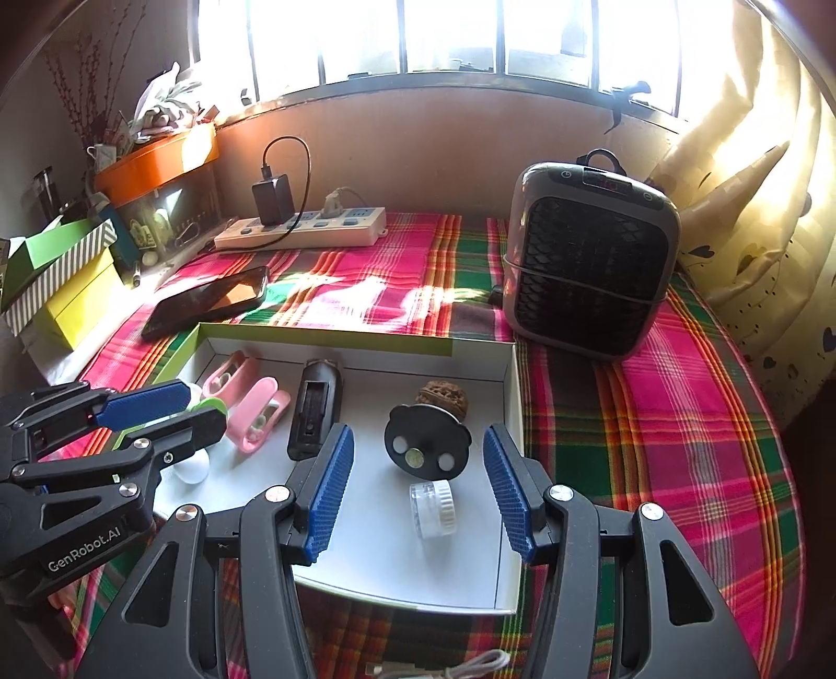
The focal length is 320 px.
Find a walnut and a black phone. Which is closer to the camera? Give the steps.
Walnut: at (444, 399), depth ≈ 17.2 cm
Black phone: at (208, 303), depth ≈ 28.5 cm
Comparison: 17.2 < 28.5
Answer: walnut
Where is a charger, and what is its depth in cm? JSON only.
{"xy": [274, 200], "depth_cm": 36.5}
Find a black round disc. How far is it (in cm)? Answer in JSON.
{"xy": [426, 448], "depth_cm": 15.7}
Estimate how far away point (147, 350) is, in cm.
25.3
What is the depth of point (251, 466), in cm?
16.9
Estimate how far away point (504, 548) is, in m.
0.131
